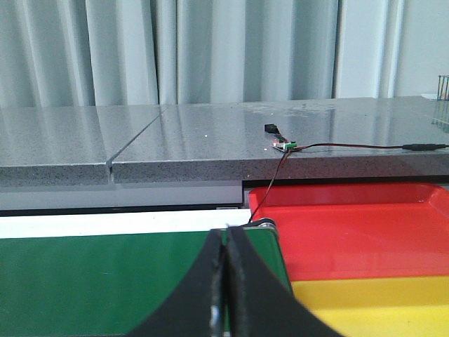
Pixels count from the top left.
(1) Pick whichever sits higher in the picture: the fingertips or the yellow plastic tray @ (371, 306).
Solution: The fingertips
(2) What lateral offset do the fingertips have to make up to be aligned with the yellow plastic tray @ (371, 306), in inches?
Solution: Right 6.1 inches
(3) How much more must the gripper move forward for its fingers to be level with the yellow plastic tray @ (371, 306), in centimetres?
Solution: About 19.5 centimetres
